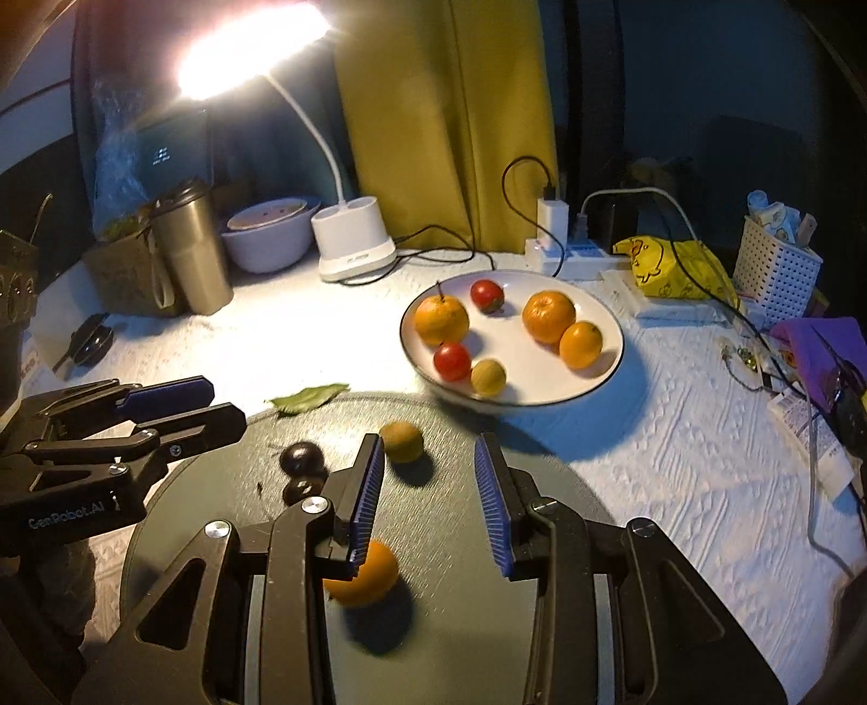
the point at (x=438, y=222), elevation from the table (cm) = 3.6
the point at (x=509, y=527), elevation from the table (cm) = 9.7
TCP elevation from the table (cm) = 6.4
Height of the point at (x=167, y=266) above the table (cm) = 8.7
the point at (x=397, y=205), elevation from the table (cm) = 6.4
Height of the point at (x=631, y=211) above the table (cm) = 8.6
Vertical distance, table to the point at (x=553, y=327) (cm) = 2.9
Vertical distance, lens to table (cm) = 17.5
